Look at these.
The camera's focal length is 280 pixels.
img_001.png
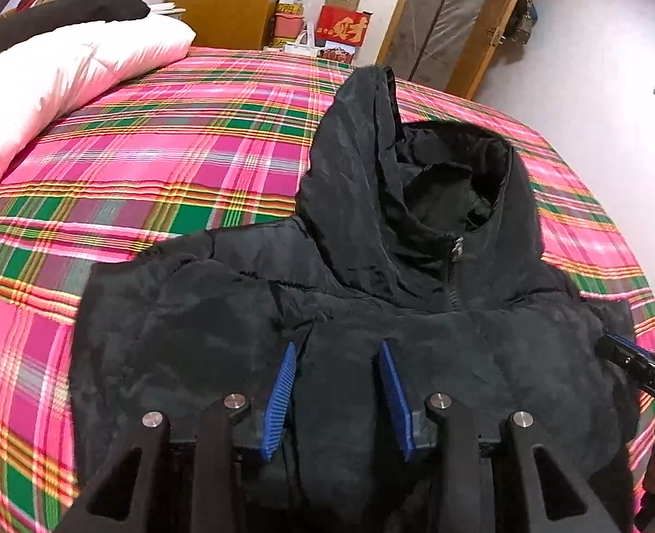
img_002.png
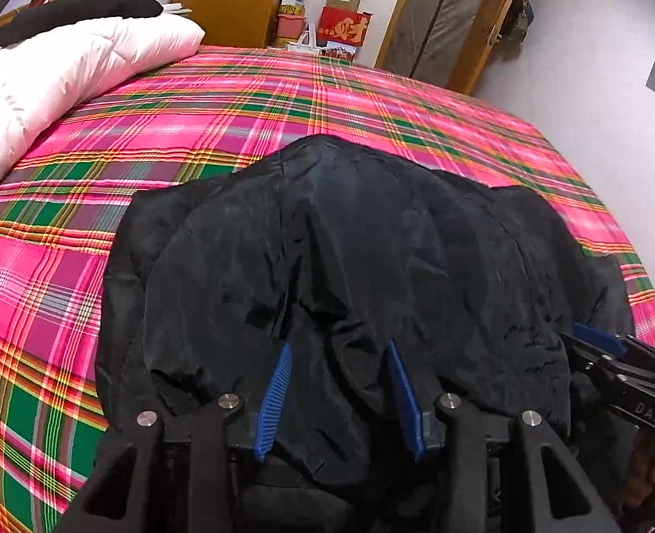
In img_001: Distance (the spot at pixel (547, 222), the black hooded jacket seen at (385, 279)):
45 cm
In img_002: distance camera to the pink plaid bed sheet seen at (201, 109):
37 cm
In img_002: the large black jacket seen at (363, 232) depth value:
13 cm
